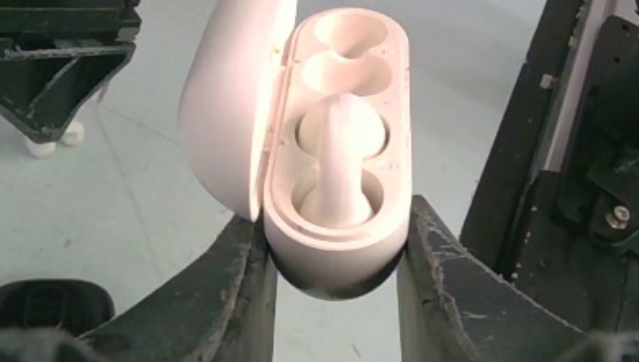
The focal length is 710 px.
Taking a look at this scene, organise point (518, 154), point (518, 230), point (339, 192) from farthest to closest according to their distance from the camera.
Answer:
point (518, 154), point (518, 230), point (339, 192)

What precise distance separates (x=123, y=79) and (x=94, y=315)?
0.145 metres

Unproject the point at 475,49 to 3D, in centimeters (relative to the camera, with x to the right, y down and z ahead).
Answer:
(10.6, -8.9, 46.7)

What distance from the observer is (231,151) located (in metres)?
0.106

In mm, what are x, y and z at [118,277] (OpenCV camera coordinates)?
(-91, 43, 330)

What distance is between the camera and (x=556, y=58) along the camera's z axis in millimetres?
487

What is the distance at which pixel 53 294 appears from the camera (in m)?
0.299

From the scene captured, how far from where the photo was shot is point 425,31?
18.32 inches

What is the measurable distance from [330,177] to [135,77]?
30.6cm

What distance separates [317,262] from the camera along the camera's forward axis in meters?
0.109

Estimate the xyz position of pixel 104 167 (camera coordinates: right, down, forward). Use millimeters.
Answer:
(-107, -7, 359)

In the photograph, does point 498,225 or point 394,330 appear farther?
point 498,225

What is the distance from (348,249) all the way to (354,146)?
18mm

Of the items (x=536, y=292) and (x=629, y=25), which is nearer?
(x=536, y=292)

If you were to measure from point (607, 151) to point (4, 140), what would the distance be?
339 mm

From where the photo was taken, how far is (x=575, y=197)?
15.91 inches

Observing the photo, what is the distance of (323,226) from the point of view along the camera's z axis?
11.0 centimetres

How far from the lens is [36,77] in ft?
0.953

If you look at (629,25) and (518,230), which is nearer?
(518,230)

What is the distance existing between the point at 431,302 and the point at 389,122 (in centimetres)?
4.1

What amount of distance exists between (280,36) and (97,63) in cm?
19.4

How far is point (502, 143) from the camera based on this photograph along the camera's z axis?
1.418 feet

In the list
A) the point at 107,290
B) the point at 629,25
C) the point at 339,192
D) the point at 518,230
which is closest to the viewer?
the point at 339,192
